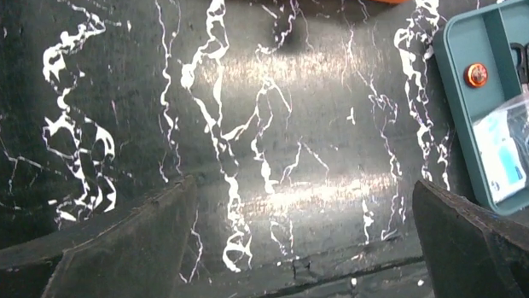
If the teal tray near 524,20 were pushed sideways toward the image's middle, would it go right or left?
left
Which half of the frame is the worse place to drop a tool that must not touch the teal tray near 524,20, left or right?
right
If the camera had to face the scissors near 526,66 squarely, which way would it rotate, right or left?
right
